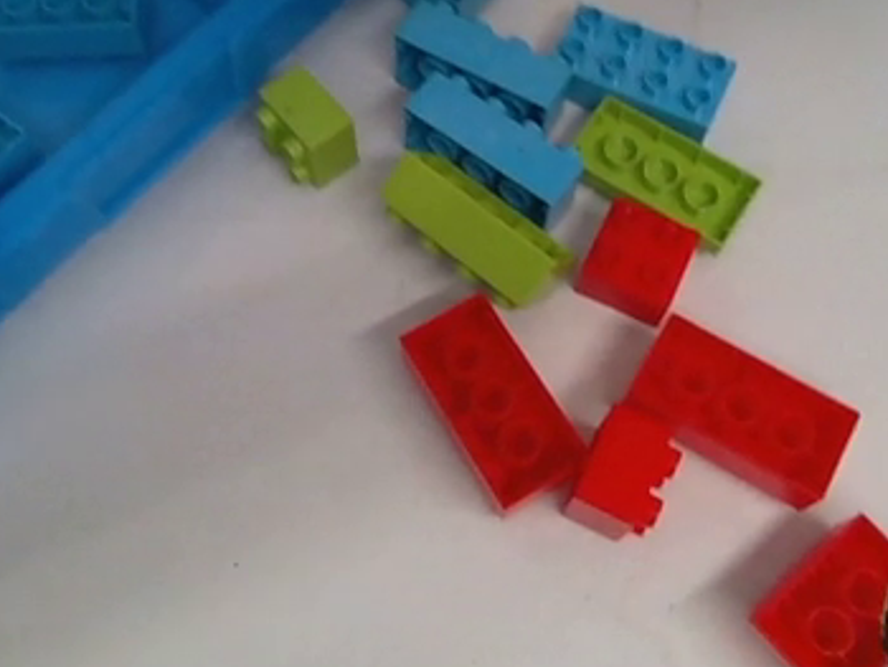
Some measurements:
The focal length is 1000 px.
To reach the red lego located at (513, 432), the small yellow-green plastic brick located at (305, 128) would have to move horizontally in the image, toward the right.
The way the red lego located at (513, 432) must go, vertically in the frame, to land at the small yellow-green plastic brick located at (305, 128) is up.
